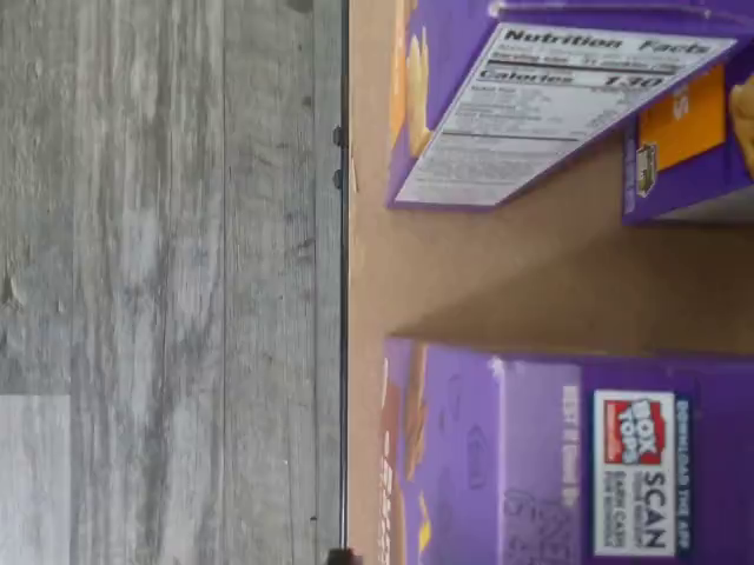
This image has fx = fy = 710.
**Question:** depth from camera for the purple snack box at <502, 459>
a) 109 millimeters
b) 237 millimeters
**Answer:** a) 109 millimeters

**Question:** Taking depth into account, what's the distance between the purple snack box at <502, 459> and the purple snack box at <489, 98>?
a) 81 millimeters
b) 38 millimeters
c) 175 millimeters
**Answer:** a) 81 millimeters

